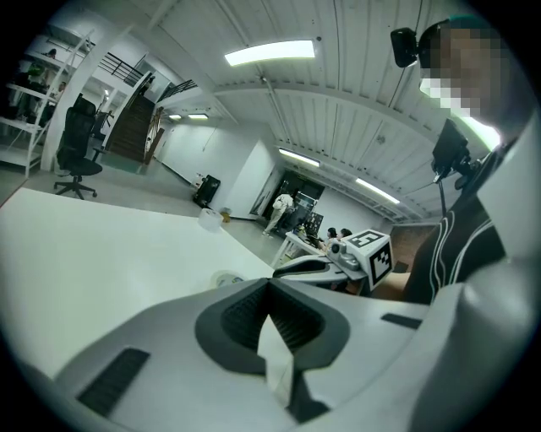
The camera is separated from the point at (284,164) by 399.0 centimeters.
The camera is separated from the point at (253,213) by 410.6 centimeters.
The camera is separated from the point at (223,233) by 53.8 centimeters.
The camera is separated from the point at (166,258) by 24.7 centimeters.
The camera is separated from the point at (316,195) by 377.8 centimeters.
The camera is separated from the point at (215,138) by 308.2 centimeters.
